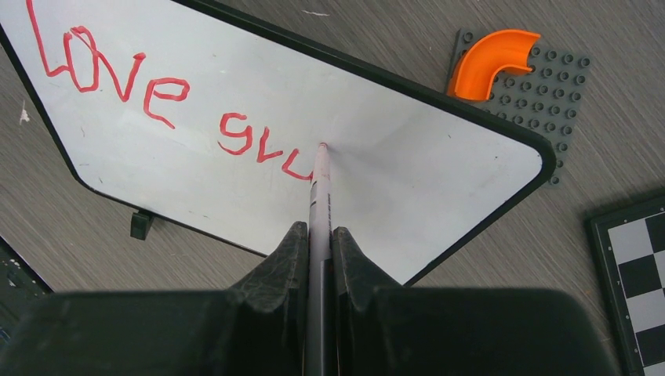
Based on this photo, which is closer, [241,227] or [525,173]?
[525,173]

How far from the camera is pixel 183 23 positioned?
0.500 ft

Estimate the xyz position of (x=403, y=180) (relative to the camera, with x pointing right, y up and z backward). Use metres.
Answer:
(0.043, 0.007, -0.191)

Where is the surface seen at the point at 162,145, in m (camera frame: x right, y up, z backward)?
(-0.107, 0.031, -0.219)

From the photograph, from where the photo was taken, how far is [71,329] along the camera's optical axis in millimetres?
31

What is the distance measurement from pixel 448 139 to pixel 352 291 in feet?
0.361

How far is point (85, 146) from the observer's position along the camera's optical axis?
0.245 meters

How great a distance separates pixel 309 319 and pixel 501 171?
126 mm

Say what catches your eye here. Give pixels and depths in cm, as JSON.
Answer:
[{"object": "grey studded plate", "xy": [553, 98], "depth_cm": 31.6}, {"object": "white marker", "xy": [321, 192], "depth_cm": 15.6}, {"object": "board", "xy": [408, 180], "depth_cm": 19.0}]

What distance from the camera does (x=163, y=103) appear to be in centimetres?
19.2

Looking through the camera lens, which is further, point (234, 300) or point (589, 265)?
point (589, 265)

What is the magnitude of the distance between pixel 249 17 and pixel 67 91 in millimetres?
140

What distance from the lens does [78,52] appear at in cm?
18.1

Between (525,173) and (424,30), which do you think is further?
(424,30)

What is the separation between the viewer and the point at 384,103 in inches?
6.21

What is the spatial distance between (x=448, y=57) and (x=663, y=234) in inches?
10.36

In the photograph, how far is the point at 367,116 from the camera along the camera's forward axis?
165 millimetres

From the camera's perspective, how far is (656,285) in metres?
0.322
